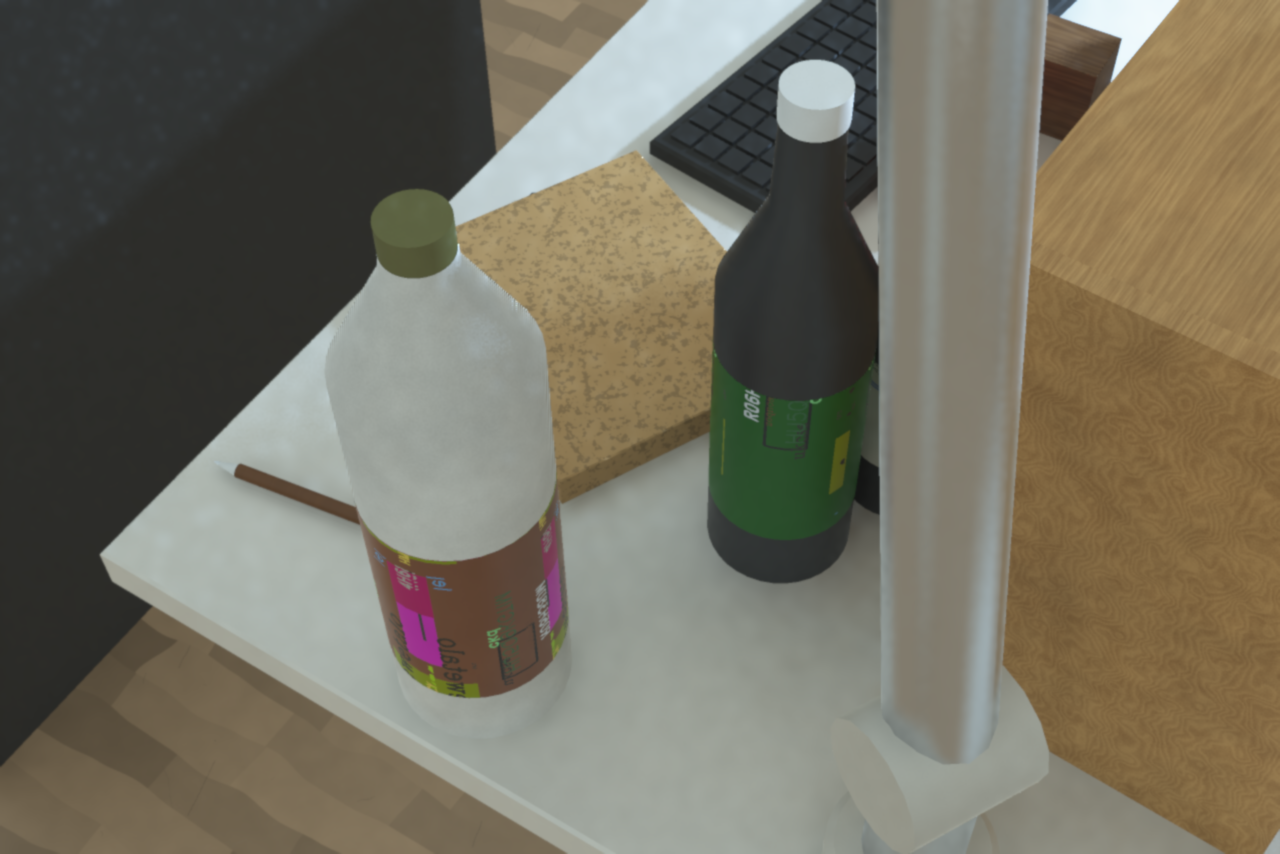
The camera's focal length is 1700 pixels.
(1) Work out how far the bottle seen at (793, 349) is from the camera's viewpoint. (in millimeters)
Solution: approx. 738 mm
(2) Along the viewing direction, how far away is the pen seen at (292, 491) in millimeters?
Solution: approx. 914 mm
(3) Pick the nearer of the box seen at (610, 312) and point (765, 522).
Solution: point (765, 522)
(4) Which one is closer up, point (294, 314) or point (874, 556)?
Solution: point (874, 556)
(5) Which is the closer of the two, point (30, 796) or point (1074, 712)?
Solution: point (1074, 712)
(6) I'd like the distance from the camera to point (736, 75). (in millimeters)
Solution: approx. 1113 mm
